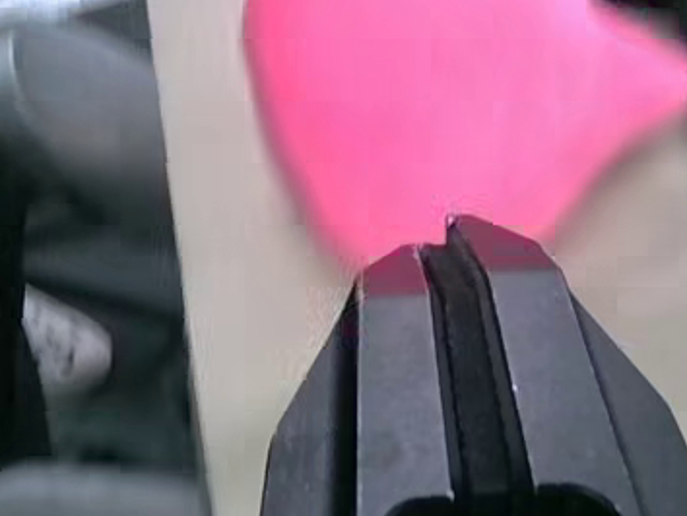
Operator: What's the camera depth reading for pixel (460, 86) in cm? Return JSON.
Robot: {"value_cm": 13.5}
Operator: How far does the camera sit from pixel (66, 68) in cm? Return JSON.
Robot: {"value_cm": 42.0}
Operator: Range to pixel (579, 103) in cm? Return JSON.
Robot: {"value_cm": 13.2}
Operator: Given pixel (453, 375) and pixel (400, 45), return the one closer to the camera. Return JSON.
Robot: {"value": "pixel (453, 375)"}
Operator: Say the depth of pixel (356, 33). Give it in cm. Return JSON.
Robot: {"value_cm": 14.0}
Operator: What is the distance between the camera and pixel (113, 385) in cm? Return JSON.
Robot: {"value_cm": 84.2}
